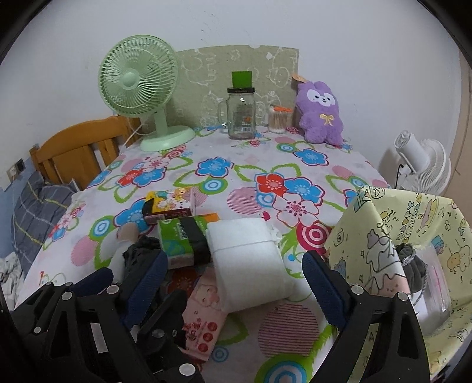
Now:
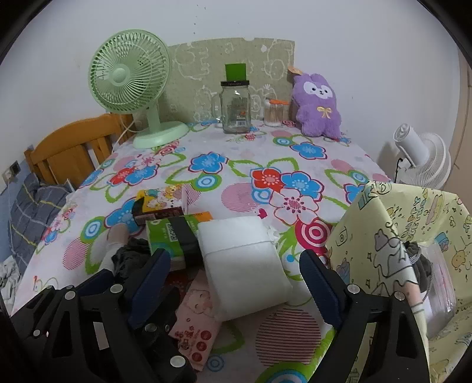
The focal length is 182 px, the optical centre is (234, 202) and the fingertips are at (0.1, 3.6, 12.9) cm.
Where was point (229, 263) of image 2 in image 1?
[235, 260]
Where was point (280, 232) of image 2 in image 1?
[282, 233]
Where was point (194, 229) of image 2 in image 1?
[203, 228]
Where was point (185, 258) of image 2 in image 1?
[194, 255]
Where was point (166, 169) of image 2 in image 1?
[174, 172]
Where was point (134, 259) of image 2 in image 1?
[145, 255]
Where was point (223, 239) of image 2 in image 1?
[230, 237]
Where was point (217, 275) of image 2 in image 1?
[224, 270]
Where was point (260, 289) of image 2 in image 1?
[263, 284]
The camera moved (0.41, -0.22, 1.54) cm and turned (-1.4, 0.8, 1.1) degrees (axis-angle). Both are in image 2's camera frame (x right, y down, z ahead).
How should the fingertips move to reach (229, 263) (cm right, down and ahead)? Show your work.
Same point in image 1: (235, 260)
Lens distortion: small
Without the rotation = (235, 260) rotated by (1.4, -0.8, -1.1) degrees = (234, 255)
Disparity in y = 255 − 263 = -8 px, too small to triangulate
Estimated depth ≈ 13.8 cm
Right of the camera ≈ -0.4 cm
Down from the camera ≈ 4.8 cm
From the fingertips = (right, down, depth) − fingertips = (-0.4, 4.8, 13.8) − (0.1, 3.6, 12.9) = (-0.5, 1.2, 0.9) cm
Between the fingers? maybe
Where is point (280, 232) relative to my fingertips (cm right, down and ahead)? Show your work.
Same point in image 1: (282, 233)
Lens distortion: small
Without the rotation = (282, 233) rotated by (1.4, -0.8, -1.1) degrees = (280, 227)
Disparity in y = 227 − 232 = -5 px, too small to triangulate
Estimated depth ≈ 20.7 cm
Right of the camera ≈ 5.4 cm
Down from the camera ≈ 3.6 cm
From the fingertips = (right, down, depth) − fingertips = (5.4, 3.6, 20.7) − (0.1, 3.6, 12.9) = (5.3, 0.0, 7.8) cm
Between the fingers? no
